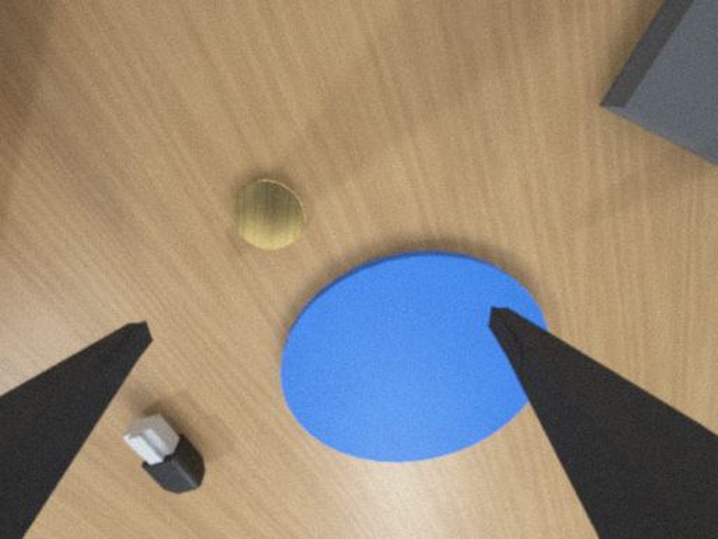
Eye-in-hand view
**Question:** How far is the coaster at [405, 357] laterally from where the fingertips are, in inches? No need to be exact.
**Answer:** Best guess: 1 inch to the right.

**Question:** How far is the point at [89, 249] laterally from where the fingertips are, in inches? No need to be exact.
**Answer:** Best guess: 3 inches to the left.

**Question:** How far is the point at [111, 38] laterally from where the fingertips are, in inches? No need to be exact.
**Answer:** Best guess: 2 inches to the left.

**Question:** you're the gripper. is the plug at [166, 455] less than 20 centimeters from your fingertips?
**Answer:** Yes.

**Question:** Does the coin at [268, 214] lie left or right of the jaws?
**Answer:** It's left for the coin at [268, 214].

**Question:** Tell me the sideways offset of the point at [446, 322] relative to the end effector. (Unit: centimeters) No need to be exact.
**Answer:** 4 centimeters to the right, roughly.

